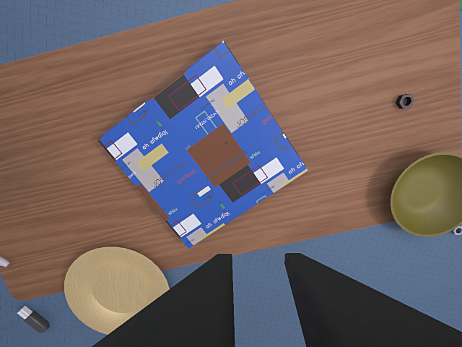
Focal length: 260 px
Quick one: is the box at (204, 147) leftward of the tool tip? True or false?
true
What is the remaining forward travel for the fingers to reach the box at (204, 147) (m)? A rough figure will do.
0.23m
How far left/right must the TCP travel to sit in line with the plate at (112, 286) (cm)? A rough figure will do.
18cm left
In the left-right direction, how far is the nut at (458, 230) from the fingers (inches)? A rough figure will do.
12in right
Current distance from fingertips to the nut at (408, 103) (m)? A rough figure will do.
0.33m
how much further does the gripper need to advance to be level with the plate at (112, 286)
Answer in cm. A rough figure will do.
25cm
